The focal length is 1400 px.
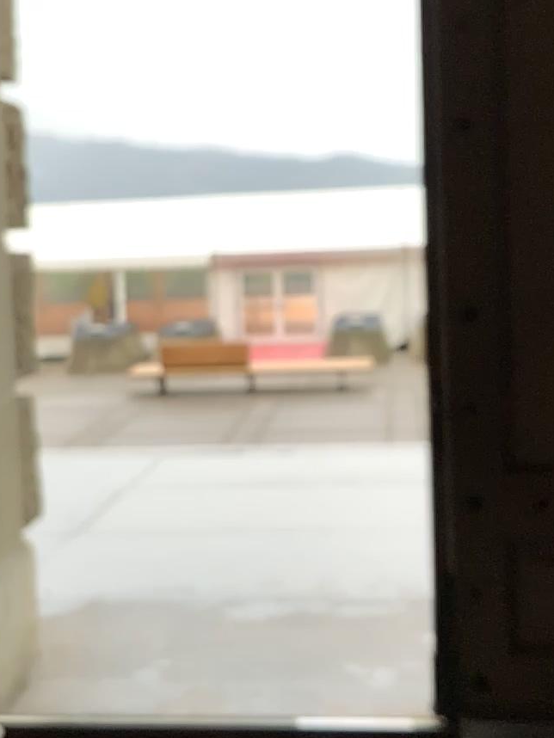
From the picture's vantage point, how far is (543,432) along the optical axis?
389 cm

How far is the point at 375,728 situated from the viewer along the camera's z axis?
4070 mm

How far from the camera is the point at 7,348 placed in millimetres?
4725

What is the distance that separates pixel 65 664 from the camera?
4.66m

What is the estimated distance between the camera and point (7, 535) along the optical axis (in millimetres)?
4716

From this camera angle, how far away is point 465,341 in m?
3.91

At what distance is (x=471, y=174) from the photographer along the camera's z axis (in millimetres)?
3863
